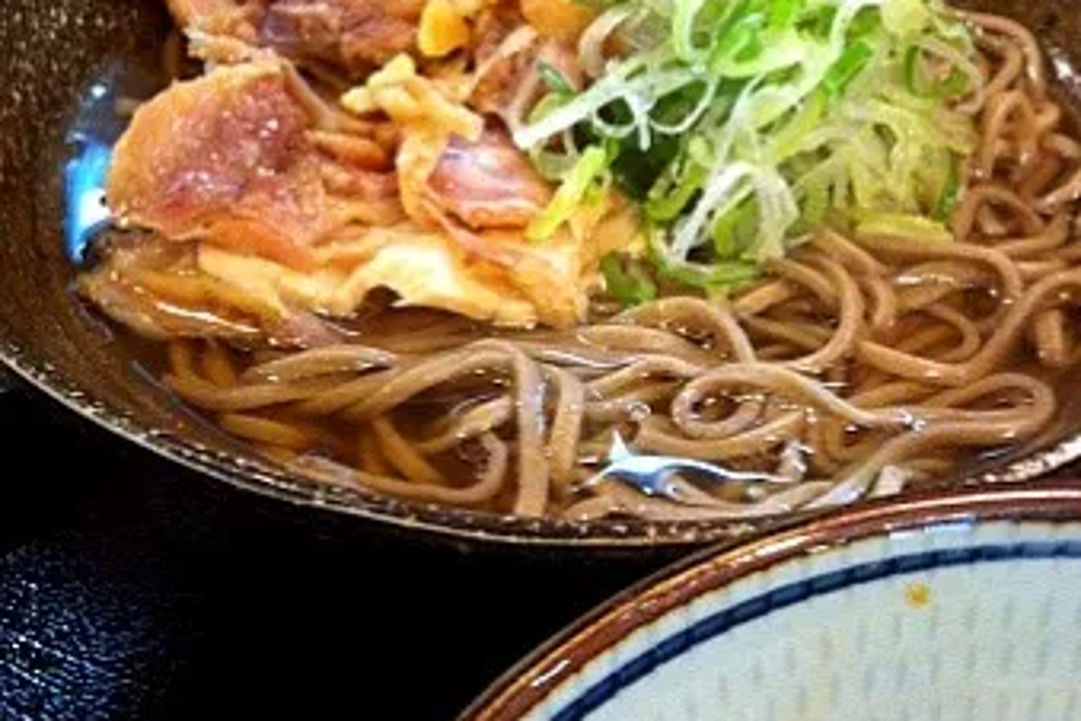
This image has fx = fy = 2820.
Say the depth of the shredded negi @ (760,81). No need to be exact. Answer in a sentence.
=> It's roughly 43 cm from the lens.
